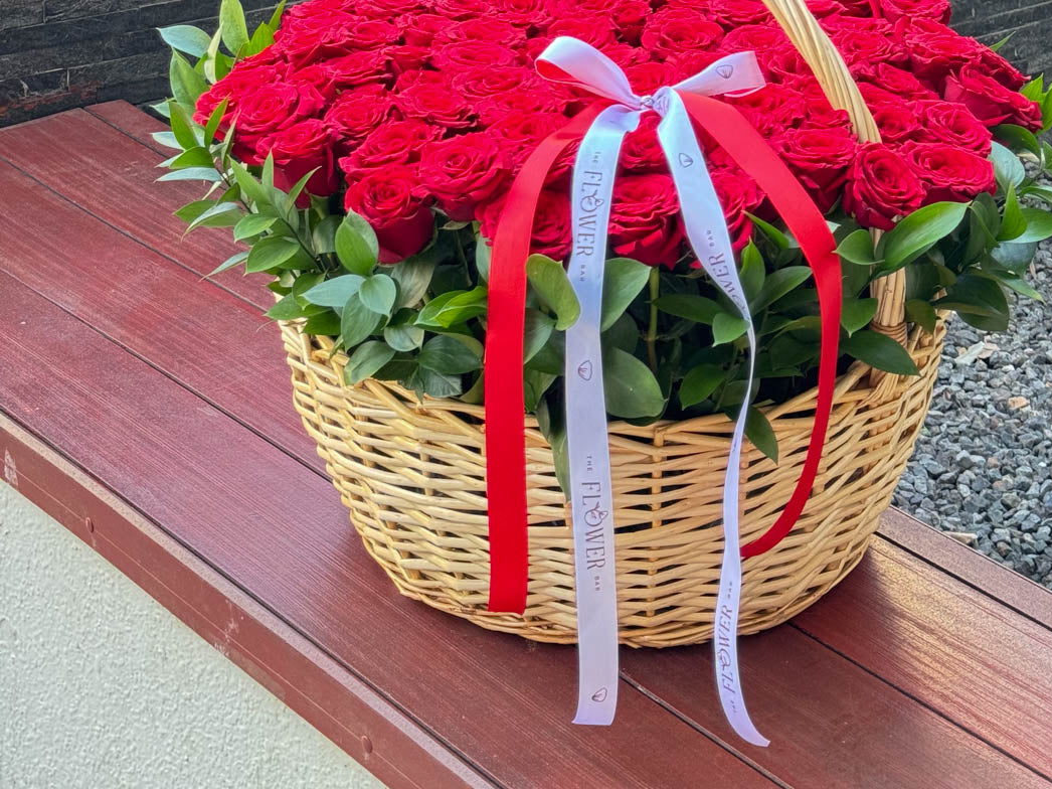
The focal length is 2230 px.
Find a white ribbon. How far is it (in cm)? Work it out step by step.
Position in the image: (590, 355)
Edges: (599, 51), (609, 723)
Size in pixels = √((609 - 599)² + (723 - 51)²) = 672 px
True size ≈ 41.6 cm
Depth = focal length × true size / size in pixels = 2230 × 41.6 / 672 = 138.0 cm
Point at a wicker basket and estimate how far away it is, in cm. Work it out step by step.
Position in the image: (650, 462)
Edges: (517, 631), (825, 39)
Size in pixels = √((825 - 517)² + (631 - 39)²) = 667 px
True size ≈ 44.3 cm
Depth = focal length × true size / size in pixels = 2230 × 44.3 / 667 = 148.1 cm
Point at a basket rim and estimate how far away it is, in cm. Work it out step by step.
Position in the image: (621, 429)
Edges: (288, 337), (910, 376)
Size in pixels = √((910 - 288)² + (376 - 337)²) = 623 px
True size ≈ 40.2 cm
Depth = focal length × true size / size in pixels = 2230 × 40.2 / 623 = 143.9 cm
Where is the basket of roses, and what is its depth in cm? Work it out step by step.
Position in the image: (616, 262)
Edges: (181, 210), (1028, 290)
Size in pixels = √((1028 - 181)² + (290 - 210)²) = 851 px
True size ≈ 55.3 cm
Depth = focal length × true size / size in pixels = 2230 × 55.3 / 851 = 144.9 cm
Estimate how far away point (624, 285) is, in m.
1.350
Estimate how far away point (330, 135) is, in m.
1.471
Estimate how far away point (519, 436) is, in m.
1.375
